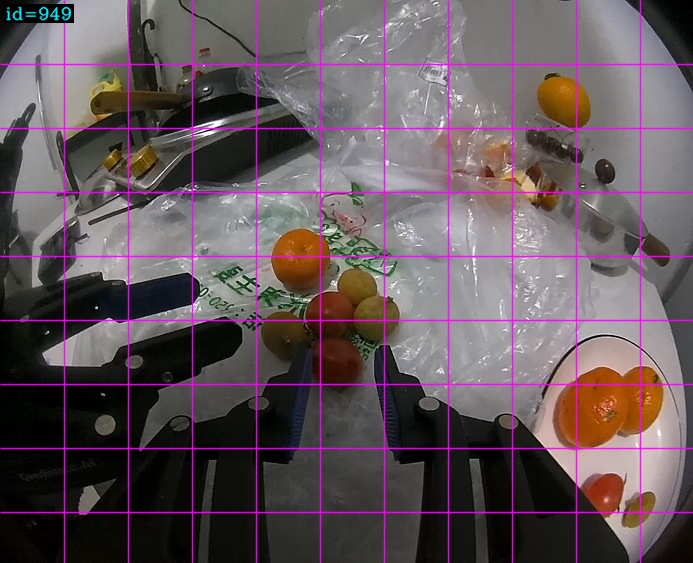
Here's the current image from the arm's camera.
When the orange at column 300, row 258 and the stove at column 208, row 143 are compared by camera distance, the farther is the stove.
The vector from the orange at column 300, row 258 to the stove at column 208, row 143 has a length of 20.4 centimetres.
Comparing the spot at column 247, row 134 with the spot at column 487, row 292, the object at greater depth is the spot at column 247, row 134.
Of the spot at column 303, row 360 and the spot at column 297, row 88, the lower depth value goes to the spot at column 303, row 360.
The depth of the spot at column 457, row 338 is 14.0 centimetres.
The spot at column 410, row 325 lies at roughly 15.5 centimetres from the camera.
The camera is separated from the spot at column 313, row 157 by 38.1 centimetres.
